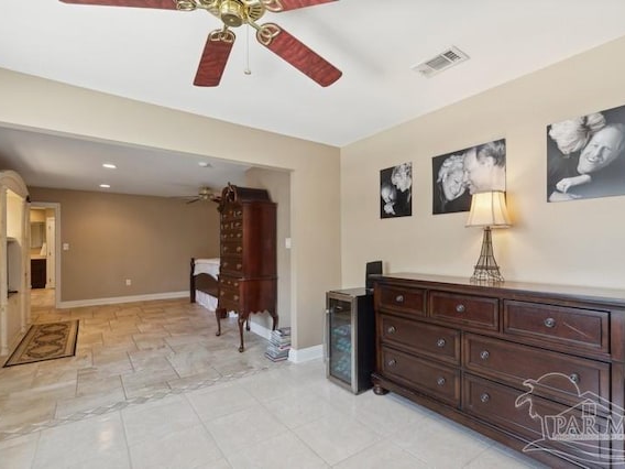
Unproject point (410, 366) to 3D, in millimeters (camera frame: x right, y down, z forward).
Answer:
(745, 991, 2480)

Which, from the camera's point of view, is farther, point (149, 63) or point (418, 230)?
point (418, 230)

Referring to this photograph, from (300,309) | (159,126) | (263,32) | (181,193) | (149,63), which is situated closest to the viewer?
(263,32)

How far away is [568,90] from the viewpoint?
2054 millimetres

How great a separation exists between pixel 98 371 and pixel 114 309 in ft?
11.2

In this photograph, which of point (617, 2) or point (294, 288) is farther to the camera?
point (294, 288)

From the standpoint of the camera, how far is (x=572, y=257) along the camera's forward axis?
203cm

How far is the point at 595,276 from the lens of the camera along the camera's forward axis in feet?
6.32

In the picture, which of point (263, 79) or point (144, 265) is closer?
point (263, 79)

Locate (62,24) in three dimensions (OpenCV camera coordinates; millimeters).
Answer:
(-1318, -1105, 1789)

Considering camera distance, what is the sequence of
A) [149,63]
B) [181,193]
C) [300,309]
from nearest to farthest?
[149,63], [300,309], [181,193]

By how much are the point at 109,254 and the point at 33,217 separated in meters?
4.58

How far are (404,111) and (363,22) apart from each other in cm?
130

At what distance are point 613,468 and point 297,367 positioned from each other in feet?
8.17

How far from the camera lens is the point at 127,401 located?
2732 millimetres

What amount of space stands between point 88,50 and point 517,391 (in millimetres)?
3213

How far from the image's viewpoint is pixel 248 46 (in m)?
1.94

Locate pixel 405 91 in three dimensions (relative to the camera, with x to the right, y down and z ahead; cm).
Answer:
(72, -109, 253)

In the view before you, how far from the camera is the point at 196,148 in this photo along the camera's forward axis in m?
2.96

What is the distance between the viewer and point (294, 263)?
3.63 m

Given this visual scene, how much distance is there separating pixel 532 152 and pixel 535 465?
1.92m

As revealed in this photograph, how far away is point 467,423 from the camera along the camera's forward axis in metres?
2.09

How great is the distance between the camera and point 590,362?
1612mm
